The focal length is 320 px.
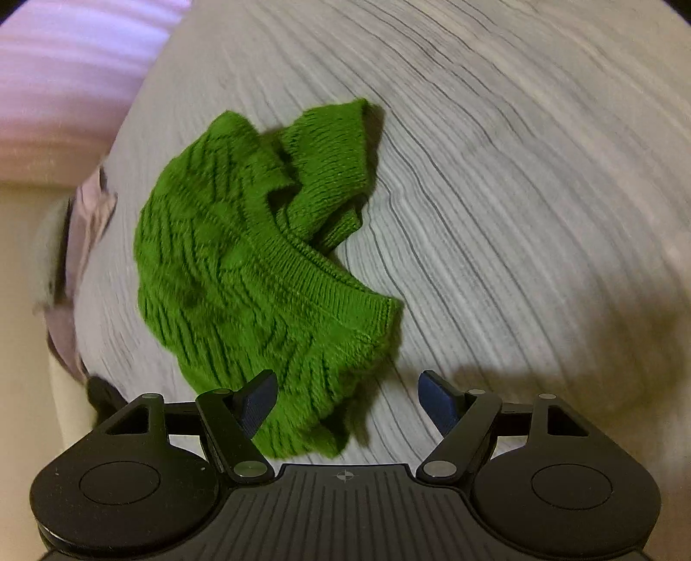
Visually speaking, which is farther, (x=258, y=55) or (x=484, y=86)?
(x=258, y=55)

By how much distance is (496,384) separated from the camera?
0.170m

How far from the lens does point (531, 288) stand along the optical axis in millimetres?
157

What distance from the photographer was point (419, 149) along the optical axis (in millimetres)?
200

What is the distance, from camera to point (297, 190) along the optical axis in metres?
0.262

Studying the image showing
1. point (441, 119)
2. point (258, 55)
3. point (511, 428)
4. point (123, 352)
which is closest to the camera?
point (511, 428)

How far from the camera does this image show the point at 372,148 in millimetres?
224

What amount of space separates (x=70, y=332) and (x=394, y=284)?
1.233m

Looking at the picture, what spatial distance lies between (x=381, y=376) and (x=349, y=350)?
0.032 m

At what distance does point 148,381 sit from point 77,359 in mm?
793

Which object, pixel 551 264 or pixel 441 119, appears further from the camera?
pixel 441 119

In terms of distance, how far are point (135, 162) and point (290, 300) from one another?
0.653 meters

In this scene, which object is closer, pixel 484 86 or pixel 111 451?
pixel 111 451

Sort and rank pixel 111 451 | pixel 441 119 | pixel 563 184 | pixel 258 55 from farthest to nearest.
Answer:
1. pixel 258 55
2. pixel 441 119
3. pixel 563 184
4. pixel 111 451

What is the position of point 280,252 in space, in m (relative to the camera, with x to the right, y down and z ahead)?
(-0.054, -0.040, 0.255)

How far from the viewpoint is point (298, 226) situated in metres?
0.253

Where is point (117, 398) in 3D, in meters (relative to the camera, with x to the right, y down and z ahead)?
(-0.587, 0.245, 0.652)

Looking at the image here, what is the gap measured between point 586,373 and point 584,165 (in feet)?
0.376

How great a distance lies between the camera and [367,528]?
44 mm

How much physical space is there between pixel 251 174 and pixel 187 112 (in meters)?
0.310

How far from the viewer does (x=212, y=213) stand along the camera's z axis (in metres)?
0.264

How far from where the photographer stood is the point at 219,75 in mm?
367

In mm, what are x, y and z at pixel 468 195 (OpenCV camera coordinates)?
(72, -64, 179)
